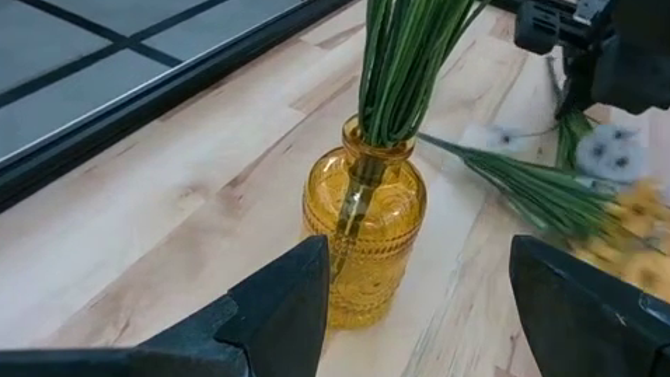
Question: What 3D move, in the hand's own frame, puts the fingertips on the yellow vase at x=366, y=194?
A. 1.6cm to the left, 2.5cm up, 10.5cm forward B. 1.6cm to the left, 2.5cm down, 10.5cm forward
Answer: B. 1.6cm to the left, 2.5cm down, 10.5cm forward

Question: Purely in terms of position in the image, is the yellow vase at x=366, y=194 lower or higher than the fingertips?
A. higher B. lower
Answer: A. higher

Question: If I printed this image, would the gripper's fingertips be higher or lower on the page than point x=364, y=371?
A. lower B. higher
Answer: B. higher

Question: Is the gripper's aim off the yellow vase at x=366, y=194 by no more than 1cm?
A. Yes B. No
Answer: B. No

